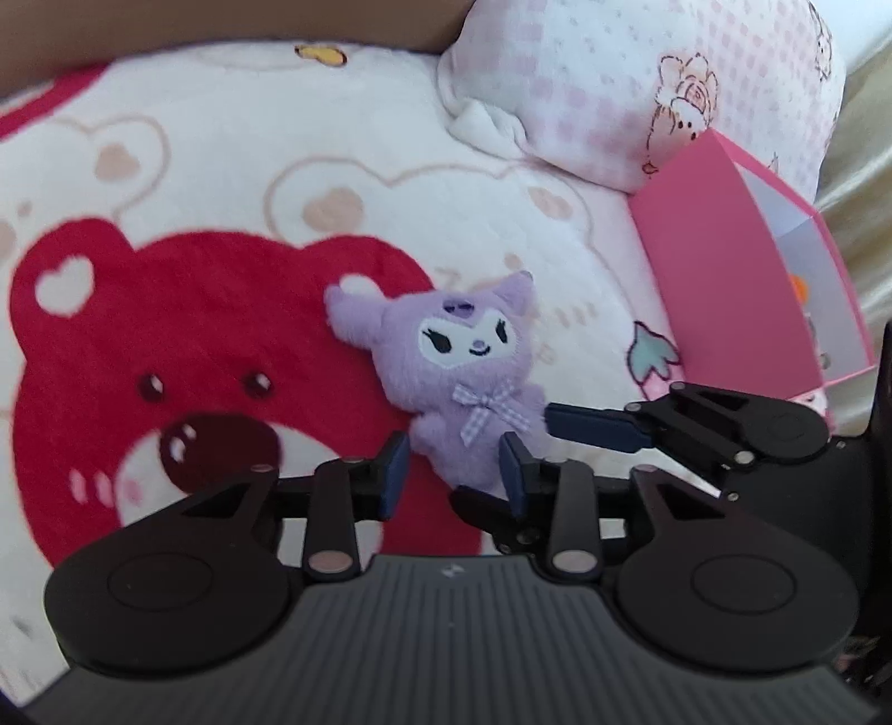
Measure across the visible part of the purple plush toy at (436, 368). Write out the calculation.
True size ≈ 8.1 cm
Opposite edges: (430, 292), (445, 480)
Size in pixels = √((445 − 430)² + (480 − 292)²) = 189 px
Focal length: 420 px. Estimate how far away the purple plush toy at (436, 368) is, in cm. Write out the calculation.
Depth = focal length × true size / size in pixels = 420 × 8.1 / 189 = 18.0 cm
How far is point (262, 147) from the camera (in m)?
0.21
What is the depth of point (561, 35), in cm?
22.8
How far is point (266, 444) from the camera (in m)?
0.16
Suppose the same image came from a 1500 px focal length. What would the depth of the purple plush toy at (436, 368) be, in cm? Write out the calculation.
Depth = focal length × true size / size in pixels = 1500 × 8.1 / 189 = 64.3 cm
